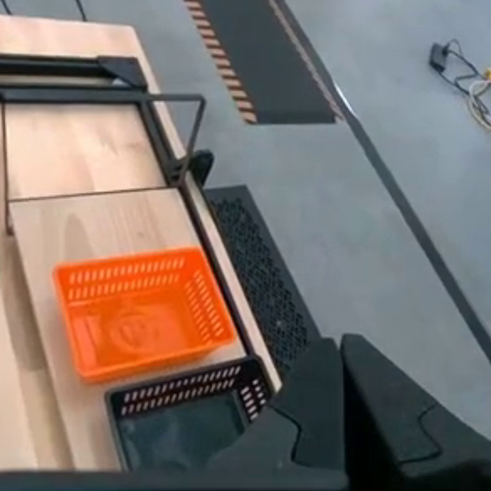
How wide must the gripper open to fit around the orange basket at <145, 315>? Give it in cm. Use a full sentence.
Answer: From the image, the width of the orange basket at <145, 315> is estimated at 15.7cm.
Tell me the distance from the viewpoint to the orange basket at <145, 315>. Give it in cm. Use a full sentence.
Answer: The camera sees the orange basket at <145, 315> at a depth of 57.9cm.
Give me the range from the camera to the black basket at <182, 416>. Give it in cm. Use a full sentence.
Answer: By my estimate, the black basket at <182, 416> is 54.0cm from the camera.
